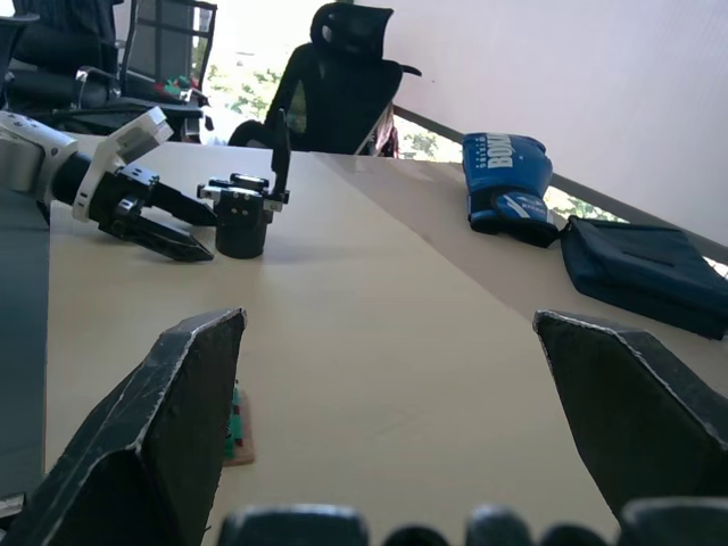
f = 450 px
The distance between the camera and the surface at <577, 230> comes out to 63 centimeters.
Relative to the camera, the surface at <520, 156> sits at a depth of 74 centimeters.
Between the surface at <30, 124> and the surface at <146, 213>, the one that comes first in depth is the surface at <30, 124>.
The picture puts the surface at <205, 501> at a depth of 7 centimeters.
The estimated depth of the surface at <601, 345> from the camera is 8 centimeters.
